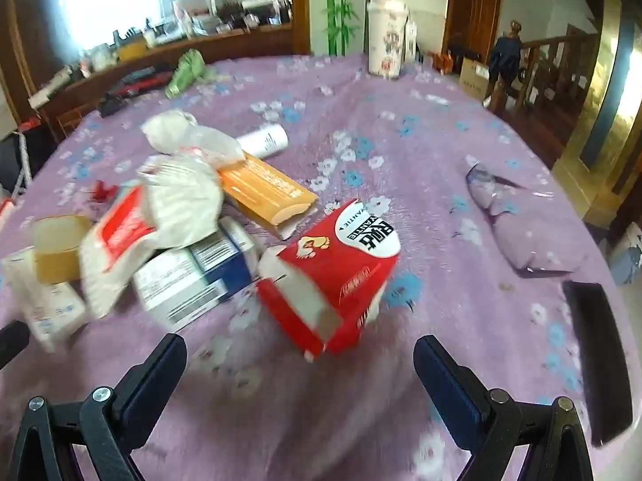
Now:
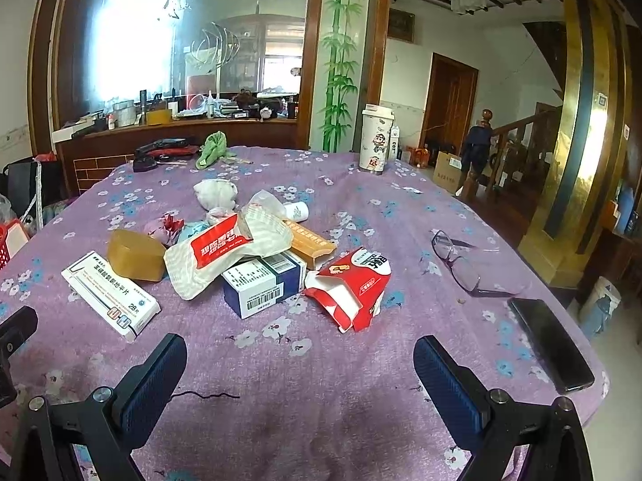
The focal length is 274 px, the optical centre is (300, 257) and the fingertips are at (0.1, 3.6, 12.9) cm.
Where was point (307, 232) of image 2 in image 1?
[274, 175]
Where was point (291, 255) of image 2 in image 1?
[234, 231]
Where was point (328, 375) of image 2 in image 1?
[283, 437]
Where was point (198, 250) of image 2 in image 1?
[106, 242]
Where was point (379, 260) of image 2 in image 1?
[380, 232]
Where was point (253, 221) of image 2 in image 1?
[170, 186]
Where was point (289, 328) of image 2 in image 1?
[229, 355]
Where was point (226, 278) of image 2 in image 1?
[137, 283]
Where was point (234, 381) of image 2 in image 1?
[160, 433]
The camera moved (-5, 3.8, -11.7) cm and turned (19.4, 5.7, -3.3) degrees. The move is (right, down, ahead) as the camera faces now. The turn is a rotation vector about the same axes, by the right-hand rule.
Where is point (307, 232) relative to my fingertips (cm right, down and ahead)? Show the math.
In image 1: (274, 175)
Lens distortion: small
Corrected for the turn = (274, 175) rotated by (-19.4, -5.7, 3.3) degrees = (250, 268)
Disparity in x = 250 - 307 = -57 px
Pixels from centre = 250 - 300 = -50 px
Depth = (focal length * move right - pixels from centre * move ahead) / disparity = (274 * (-5) - (-50) * (-11.7)) / (-57) = (-1370 - 585) / (-57) = -1955 / (-57) = 34.3 cm
Right of the camera = (x - centre x) * depth / focal length = (307 - 300) * 34.3 / 274 = 0.9 cm
Down from the camera = (y - centre y) * depth / focal length = (232 - 257) * 34.3 / 274 = -3.1 cm
Offset = (right, down, depth) - fingertips = (0.9, -3.1, 34.3) - (0.1, 3.6, 12.9) = (0.8, -6.7, 21.4) cm
Between the fingers? no
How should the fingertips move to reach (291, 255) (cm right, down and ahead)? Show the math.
In image 1: (234, 231)
Lens distortion: small
Corrected for the turn = (234, 231) rotated by (-19.4, -5.7, 3.3) degrees = (201, 321)
Disparity in x = 201 - 291 = -90 px
Pixels from centre = 201 - 300 = -99 px
Depth = (focal length * move right - pixels from centre * move ahead) / disparity = (274 * (-5) - (-99) * (-11.7)) / (-90) = (-1370 - 1158.3) / (-90) = -2528.3 / (-90) = 28.1 cm
Right of the camera = (x - centre x) * depth / focal length = (291 - 300) * 28.1 / 274 = -0.9 cm
Down from the camera = (y - centre y) * depth / focal length = (255 - 257) * 28.1 / 274 = -0.2 cm
Offset = (right, down, depth) - fingertips = (-0.9, -0.2, 28.1) - (0.1, 3.6, 12.9) = (-1.0, -3.8, 15.2) cm
Between the fingers? no
